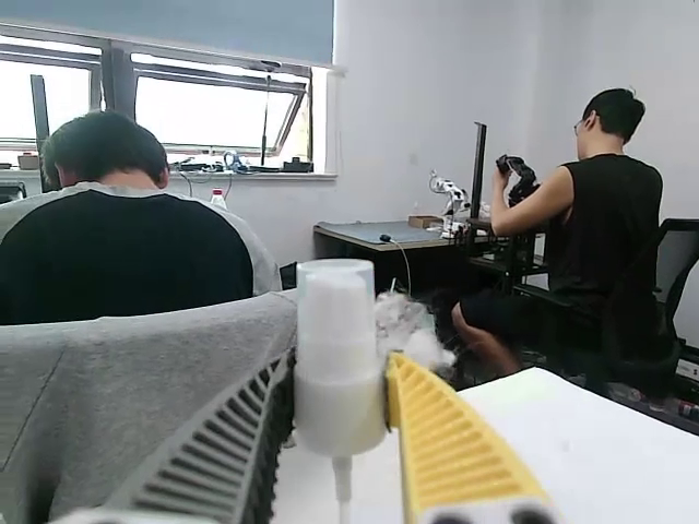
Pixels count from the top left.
<question>Tell me the distance between the spot at pixel (x=578, y=222) and the thin monitor @ (x=477, y=168). Measure in cm. Round it.</question>
<answer>67 cm</answer>
<question>From this vantage point, how far off is the thin monitor @ (x=477, y=168)? Measure in cm. Round it.</question>
<answer>220 cm</answer>
<question>Find the depth of the spot at pixel (x=283, y=252). Measure in cm. Round it.</question>
<answer>236 cm</answer>
